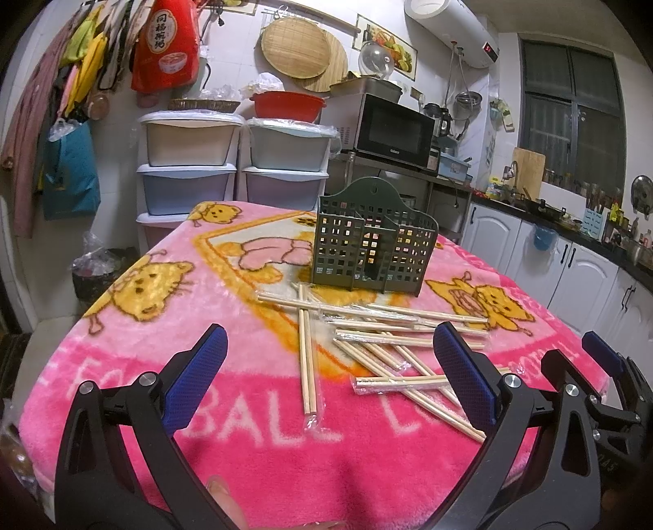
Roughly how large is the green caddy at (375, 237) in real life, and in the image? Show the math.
True size: about 17.4 cm
Endpoints: (368, 290), (383, 180)
Size in pixels = sqrt((383 - 368)^2 + (290 - 180)^2) = 111 px
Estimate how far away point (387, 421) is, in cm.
16.6
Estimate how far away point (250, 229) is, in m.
0.557
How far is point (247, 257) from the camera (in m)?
0.415
